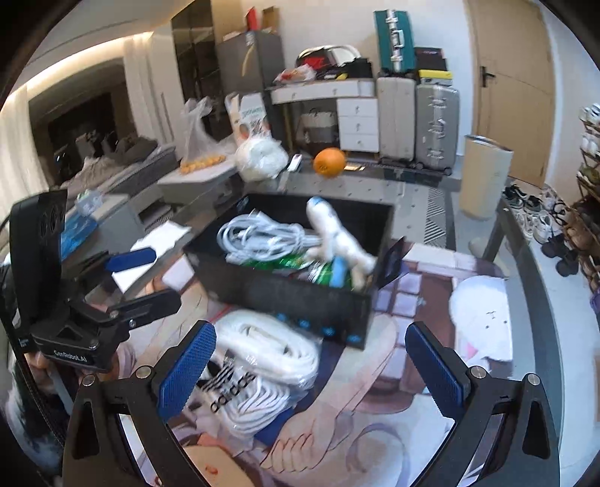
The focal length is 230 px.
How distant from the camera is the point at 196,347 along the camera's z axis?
0.285 ft

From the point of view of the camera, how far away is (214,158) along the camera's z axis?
1039 millimetres

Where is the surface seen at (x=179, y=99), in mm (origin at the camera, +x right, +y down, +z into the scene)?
(-1717, -2100, 2092)

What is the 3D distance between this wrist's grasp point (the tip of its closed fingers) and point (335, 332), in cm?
5.3

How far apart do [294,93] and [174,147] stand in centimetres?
114.7

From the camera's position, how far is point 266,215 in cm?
27.8

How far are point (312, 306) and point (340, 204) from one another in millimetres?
117

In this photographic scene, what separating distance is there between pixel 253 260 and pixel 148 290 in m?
0.19

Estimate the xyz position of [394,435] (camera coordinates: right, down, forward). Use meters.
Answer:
(0.060, 0.126, 0.121)

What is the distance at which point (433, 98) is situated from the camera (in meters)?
1.19

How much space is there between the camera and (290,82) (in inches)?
63.30

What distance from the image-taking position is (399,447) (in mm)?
112

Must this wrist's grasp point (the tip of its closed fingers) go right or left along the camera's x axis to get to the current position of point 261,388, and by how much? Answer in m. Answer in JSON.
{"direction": "left", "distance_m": 0.035}

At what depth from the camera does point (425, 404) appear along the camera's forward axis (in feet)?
0.44

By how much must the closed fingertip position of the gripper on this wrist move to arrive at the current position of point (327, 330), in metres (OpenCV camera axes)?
(0.012, 0.020, 0.047)

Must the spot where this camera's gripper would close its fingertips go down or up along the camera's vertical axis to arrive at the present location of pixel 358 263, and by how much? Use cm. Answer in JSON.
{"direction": "up", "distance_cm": 3.4}

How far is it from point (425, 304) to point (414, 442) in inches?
5.22

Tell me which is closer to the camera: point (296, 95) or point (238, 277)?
point (238, 277)

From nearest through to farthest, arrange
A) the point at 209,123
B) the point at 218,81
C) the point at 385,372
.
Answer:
the point at 385,372 < the point at 218,81 < the point at 209,123

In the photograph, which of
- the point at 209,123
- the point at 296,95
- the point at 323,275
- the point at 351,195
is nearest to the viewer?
the point at 323,275

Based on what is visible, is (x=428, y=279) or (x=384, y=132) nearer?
(x=428, y=279)

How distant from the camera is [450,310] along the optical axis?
0.19m

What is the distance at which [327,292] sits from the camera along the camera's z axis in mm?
144

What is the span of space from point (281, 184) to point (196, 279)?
0.28m

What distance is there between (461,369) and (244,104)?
1289 mm

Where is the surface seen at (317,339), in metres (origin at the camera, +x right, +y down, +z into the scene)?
(0.006, 0.067, 0.185)

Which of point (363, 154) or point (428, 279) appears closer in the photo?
point (428, 279)
